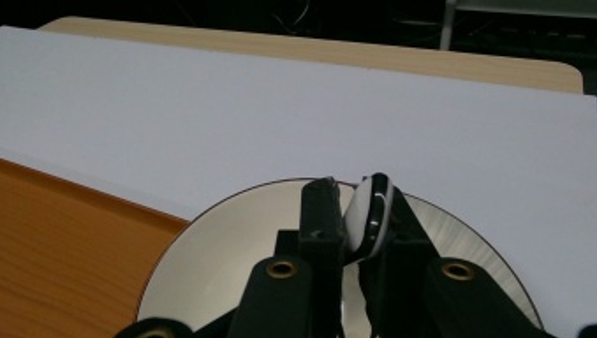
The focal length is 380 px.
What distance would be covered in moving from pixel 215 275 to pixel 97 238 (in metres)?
0.140

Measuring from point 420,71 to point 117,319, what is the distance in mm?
362

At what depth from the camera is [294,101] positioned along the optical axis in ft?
1.203

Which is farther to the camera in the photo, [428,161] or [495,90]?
[495,90]

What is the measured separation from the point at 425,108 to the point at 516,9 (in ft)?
4.453

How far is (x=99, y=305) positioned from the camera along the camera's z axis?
0.744 ft

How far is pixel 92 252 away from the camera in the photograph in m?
0.258

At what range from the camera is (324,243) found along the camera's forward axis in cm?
7.4

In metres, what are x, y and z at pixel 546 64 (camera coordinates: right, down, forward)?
(0.267, -0.113, 0.404)

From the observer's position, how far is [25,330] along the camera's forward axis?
0.221 metres

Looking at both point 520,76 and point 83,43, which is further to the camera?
point 83,43

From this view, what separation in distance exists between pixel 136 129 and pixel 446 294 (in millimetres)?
357

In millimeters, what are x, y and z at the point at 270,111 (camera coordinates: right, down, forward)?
(-26, -53, 359)

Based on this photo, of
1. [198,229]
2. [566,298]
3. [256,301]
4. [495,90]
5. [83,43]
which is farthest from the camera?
[83,43]

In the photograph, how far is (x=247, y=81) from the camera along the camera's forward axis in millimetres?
404

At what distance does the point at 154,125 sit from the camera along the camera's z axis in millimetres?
367

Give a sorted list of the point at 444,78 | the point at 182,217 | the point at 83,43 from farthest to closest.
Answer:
1. the point at 83,43
2. the point at 444,78
3. the point at 182,217

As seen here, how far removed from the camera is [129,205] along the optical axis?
0.274 meters

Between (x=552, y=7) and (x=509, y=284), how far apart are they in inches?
59.80

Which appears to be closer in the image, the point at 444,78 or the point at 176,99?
the point at 444,78

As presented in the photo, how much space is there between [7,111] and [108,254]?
27.8 centimetres

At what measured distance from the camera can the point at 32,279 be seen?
0.248m

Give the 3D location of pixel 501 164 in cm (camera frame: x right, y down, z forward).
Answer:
(14.8, -0.3, 27.5)
